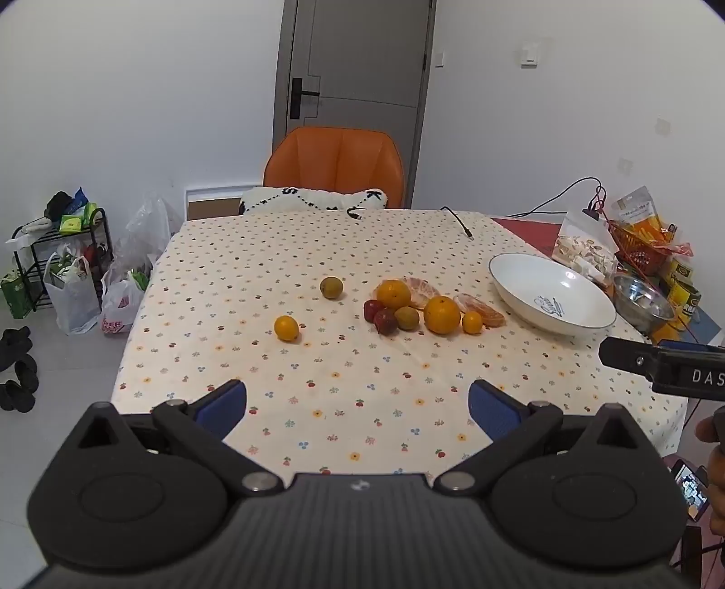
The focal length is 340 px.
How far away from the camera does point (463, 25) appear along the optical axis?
1.28 m

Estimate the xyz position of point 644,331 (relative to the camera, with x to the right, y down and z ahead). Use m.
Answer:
(0.477, 0.048, 0.412)

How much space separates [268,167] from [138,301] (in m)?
0.92

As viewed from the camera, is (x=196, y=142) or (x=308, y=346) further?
(x=196, y=142)

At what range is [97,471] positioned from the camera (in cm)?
4.9

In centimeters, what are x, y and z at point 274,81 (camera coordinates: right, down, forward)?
(-45.2, -118.2, 147.9)

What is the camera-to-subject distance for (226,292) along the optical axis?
1.326 ft

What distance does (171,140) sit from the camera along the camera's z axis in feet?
4.74

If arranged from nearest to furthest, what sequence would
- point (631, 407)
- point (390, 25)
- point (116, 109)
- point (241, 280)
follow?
1. point (631, 407)
2. point (241, 280)
3. point (116, 109)
4. point (390, 25)

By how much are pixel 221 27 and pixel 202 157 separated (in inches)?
29.48

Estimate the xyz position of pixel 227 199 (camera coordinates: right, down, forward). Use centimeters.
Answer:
(-70.8, -55.4, 165.0)

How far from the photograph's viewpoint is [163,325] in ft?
1.09

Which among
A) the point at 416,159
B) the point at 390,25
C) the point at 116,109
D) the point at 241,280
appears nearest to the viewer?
the point at 241,280

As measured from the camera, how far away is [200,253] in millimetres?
493

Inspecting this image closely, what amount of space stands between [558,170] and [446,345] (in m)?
1.09

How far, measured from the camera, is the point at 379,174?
3.573ft

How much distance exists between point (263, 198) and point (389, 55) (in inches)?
51.88

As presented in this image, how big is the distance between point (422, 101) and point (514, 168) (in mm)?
888

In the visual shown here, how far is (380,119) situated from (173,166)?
3.977 feet

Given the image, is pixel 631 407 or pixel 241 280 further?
pixel 241 280

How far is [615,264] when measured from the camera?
21.29 inches

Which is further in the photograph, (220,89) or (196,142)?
(196,142)

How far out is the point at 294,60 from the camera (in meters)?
1.43
